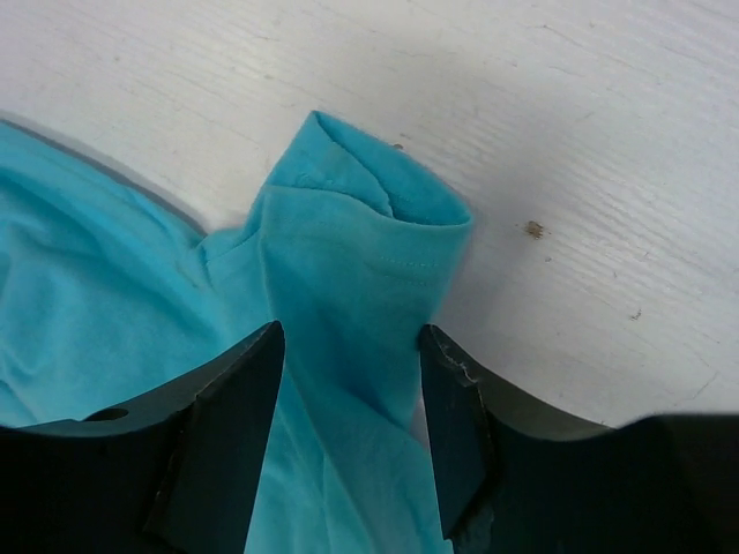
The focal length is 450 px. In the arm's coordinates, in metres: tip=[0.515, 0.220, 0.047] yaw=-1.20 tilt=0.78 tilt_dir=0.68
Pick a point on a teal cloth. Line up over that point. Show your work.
Teal cloth: at (121, 299)
Spot straight below the gripper: (365, 322)
Gap right in the image ≈ -0.104 m
Gap up in the image ≈ 0.003 m
Image right, in the arm's axes = (cos(yaw), sin(yaw)) = (cos(-1.20), sin(-1.20)) = (0.362, -0.932)
Image up, in the arm's axes = (-sin(yaw), cos(yaw)) = (0.932, 0.362)
Move = gap right * image right + gap up * image up = -0.104 * (0.362, -0.932) + 0.003 * (0.932, 0.362) = (-0.035, 0.098) m
Target = tip + move = (0.515, 0.220) + (-0.035, 0.098) = (0.480, 0.318) m
Distance to move = sqrt((-0.035)^2 + 0.098^2) = 0.104 m
Lined up before the move (within 0.02 m)? 0.104 >= 0.02, so no
